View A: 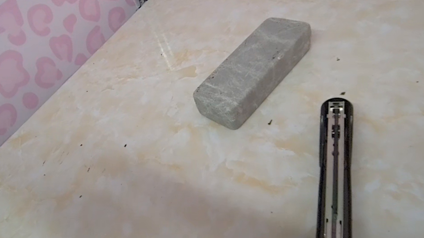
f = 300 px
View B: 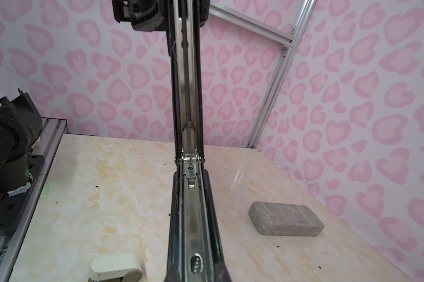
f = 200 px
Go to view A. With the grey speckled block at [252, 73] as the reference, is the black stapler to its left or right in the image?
right

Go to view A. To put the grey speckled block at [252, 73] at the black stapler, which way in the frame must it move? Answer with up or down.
down

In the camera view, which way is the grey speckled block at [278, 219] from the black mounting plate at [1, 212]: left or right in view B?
right

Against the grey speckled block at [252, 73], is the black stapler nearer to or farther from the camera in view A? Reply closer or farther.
closer

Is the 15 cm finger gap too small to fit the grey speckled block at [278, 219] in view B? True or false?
false

